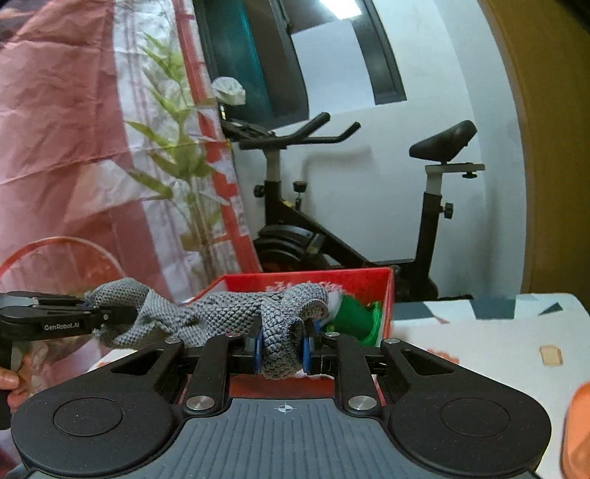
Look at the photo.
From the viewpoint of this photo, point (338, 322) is 39.0 cm away.
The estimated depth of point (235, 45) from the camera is 131.4 cm.
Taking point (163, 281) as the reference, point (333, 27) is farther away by 29.0 cm.
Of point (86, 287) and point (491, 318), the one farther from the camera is point (86, 287).
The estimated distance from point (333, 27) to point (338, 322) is 138.8 cm.
